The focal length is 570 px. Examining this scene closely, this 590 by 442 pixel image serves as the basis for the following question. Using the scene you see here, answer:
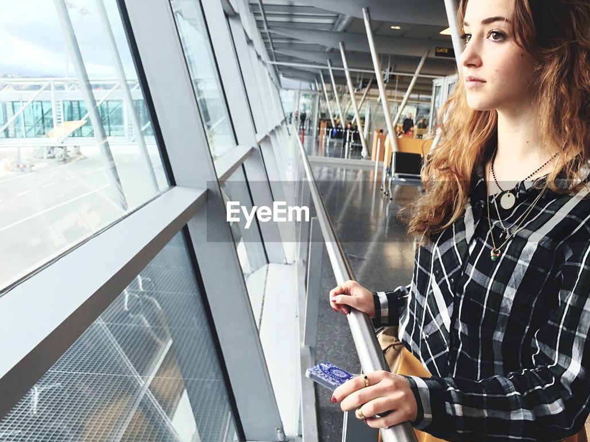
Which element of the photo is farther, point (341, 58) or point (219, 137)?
point (341, 58)

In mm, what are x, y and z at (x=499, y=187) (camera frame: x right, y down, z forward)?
(434, -70, 1203)

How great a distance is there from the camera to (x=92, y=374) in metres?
1.34

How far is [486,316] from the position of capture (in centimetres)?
105

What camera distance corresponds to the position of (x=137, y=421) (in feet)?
5.18

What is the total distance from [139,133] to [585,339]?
85.0 inches

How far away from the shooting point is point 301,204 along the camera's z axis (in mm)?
4348

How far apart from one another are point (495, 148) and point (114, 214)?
1288 millimetres

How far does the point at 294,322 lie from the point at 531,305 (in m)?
4.01

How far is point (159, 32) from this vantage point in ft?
7.85

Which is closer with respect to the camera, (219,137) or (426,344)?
(426,344)

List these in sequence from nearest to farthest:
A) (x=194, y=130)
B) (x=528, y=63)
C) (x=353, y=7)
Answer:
(x=528, y=63), (x=194, y=130), (x=353, y=7)

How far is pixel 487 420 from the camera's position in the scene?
906mm

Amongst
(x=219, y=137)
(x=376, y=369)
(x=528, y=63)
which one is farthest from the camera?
(x=219, y=137)

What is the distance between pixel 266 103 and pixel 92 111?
12655 mm

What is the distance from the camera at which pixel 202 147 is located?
8.21ft

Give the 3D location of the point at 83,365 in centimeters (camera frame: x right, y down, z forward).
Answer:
(-47, 32, 130)

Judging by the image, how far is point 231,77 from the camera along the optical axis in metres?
6.44

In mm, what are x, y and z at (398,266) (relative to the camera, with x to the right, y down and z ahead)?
(1047, 461, 5761)

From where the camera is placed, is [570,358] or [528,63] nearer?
[570,358]

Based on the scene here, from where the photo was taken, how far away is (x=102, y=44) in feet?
7.53

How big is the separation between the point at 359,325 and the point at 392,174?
9.99 meters

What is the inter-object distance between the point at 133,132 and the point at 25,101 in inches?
40.8
